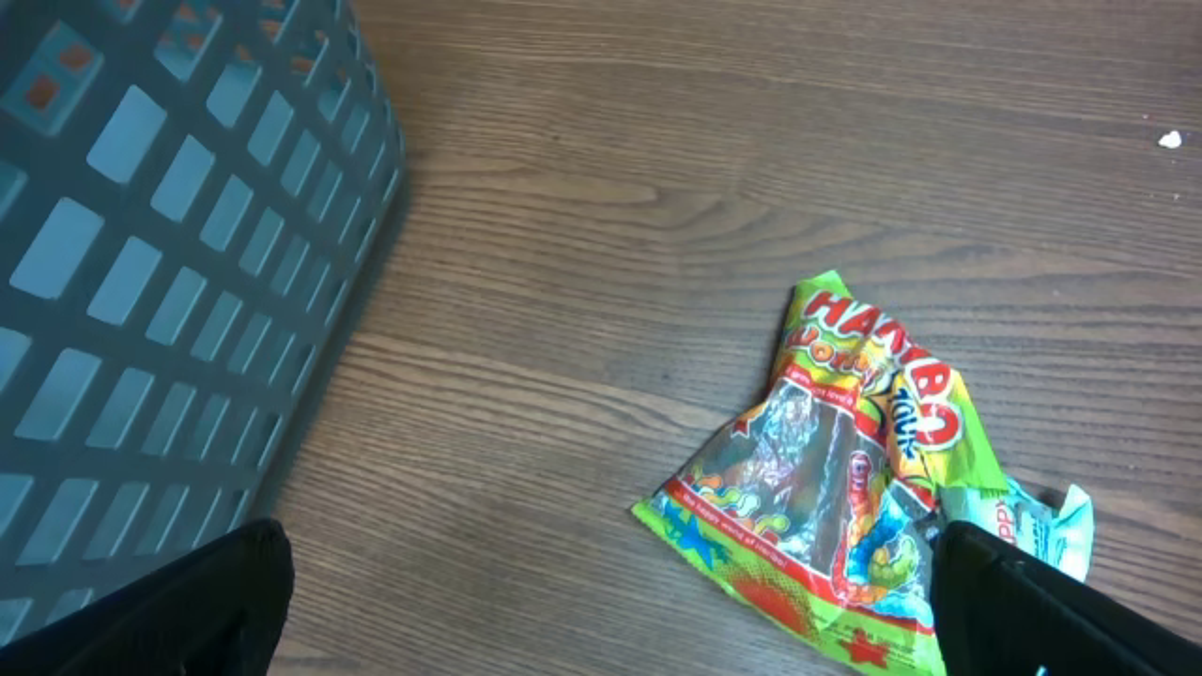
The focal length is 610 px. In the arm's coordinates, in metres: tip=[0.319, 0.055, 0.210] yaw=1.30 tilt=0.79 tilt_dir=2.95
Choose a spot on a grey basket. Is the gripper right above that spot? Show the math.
Grey basket: pixel (201, 147)
Going straight down, the gripper lands at: (636, 554)
Offset right in the image ≈ -0.135 m
Offset up in the image ≈ 0.123 m
Image right, in the arm's axes = (cos(yaw), sin(yaw)) = (cos(1.30), sin(1.30)) = (0.267, 0.964)
Image up, in the arm's axes = (-sin(yaw), cos(yaw)) = (-0.964, 0.267)
Move = offset right × image right + offset up × image up = -0.135 × (0.267, 0.964) + 0.123 × (-0.964, 0.267) = (-0.155, -0.097) m
Target = tip + move = (0.319, 0.055) + (-0.155, -0.097) = (0.164, -0.042) m
Distance to move = √((-0.155)² + (-0.097)²) = 0.183 m
Lined up (within 0.02 m)? 0.183 ≥ 0.02, so no
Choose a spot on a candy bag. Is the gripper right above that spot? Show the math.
Candy bag: pixel (795, 509)
Going straight down, the gripper lands at: (636, 554)
Offset right in the image ≈ 0.072 m
Offset up in the image ≈ 0.019 m
Image right, in the arm's axes = (cos(yaw), sin(yaw)) = (cos(1.30), sin(1.30)) = (0.267, 0.964)
Image up, in the arm's axes = (-sin(yaw), cos(yaw)) = (-0.964, 0.267)
Move = offset right × image right + offset up × image up = 0.072 × (0.267, 0.964) + 0.019 × (-0.964, 0.267) = (0.001, 0.074) m
Target = tip + move = (0.319, 0.055) + (0.001, 0.074) = (0.320, 0.129) m
Distance to move = √(0.001² + 0.074²) = 0.074 m
Lined up (within 0.02 m)? 0.074 ≥ 0.02, so no
